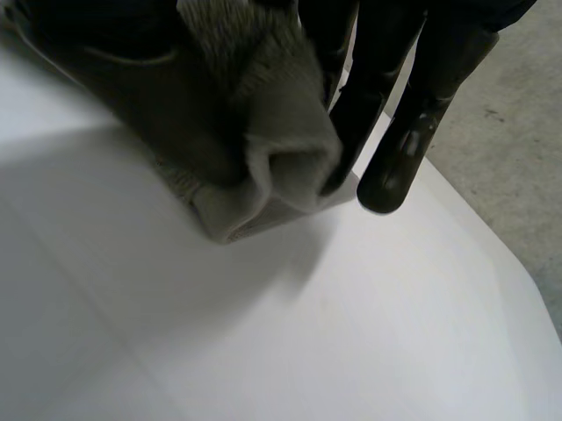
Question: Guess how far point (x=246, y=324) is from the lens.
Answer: 5.9 inches

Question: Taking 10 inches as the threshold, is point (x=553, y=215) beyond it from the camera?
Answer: yes

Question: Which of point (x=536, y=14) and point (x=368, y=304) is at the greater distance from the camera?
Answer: point (x=536, y=14)

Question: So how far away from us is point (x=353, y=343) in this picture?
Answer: 7.2 inches

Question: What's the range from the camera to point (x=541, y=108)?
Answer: 18.5 inches

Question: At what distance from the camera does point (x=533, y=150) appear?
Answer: 19.2 inches

